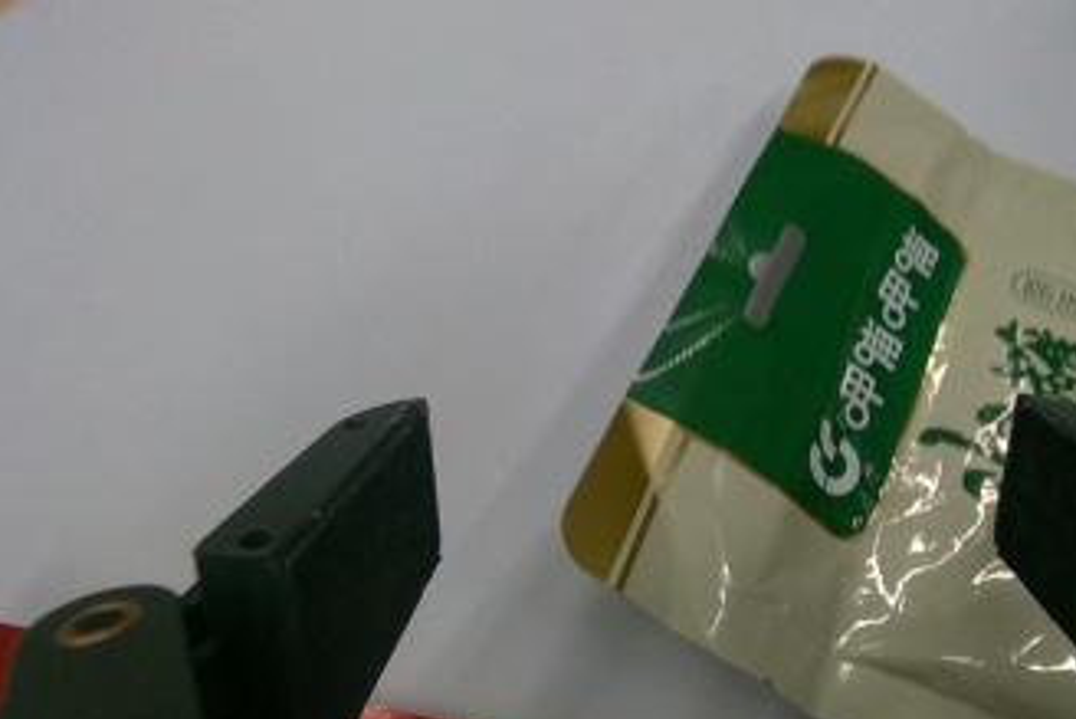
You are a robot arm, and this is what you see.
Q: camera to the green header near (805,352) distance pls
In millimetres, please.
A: 127 mm.
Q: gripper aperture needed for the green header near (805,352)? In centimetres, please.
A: 4.9 cm.
